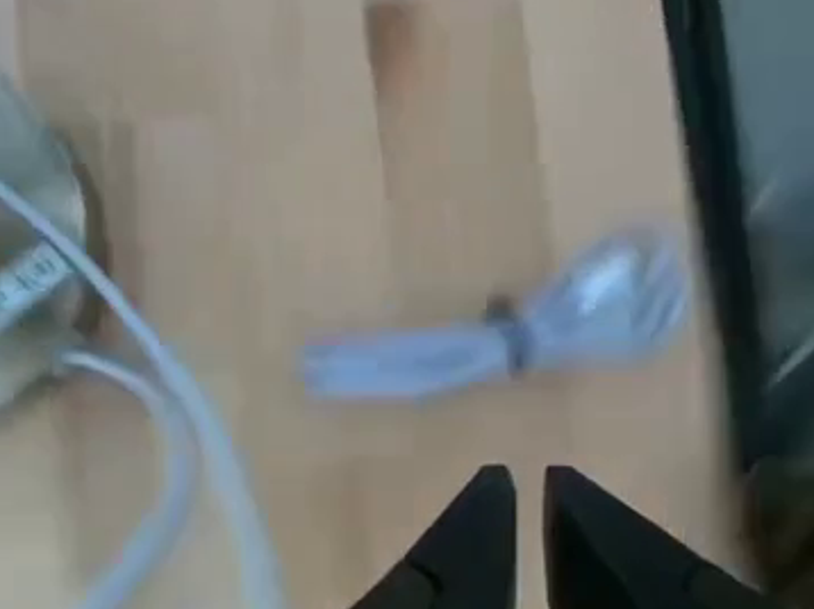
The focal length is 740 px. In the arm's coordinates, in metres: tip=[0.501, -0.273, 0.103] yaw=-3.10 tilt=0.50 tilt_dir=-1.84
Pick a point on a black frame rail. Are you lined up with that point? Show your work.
Black frame rail: pixel (705, 196)
Spot straight below the gripper: (439, 475)
Offset right in the picture: about 0.077 m
Offset up in the picture: about 0.080 m
Picture right, in the arm's axes = (cos(yaw), sin(yaw)) = (cos(-3.10), sin(-3.10)) = (-0.999, -0.042)
Picture up, in the arm's axes = (-sin(yaw), cos(yaw)) = (0.042, -0.999)
Move = offset right * picture right + offset up * picture up = 0.077 * (-0.999, -0.042) + 0.080 * (0.042, -0.999) = (-0.074, -0.083) m
Target = tip + move = (0.501, -0.273) + (-0.074, -0.083) = (0.427, -0.356) m
Distance to move = sqrt((-0.074)^2 + (-0.083)^2) = 0.111 m
Lined up (within 0.02 m)? 0.111 >= 0.02, so no
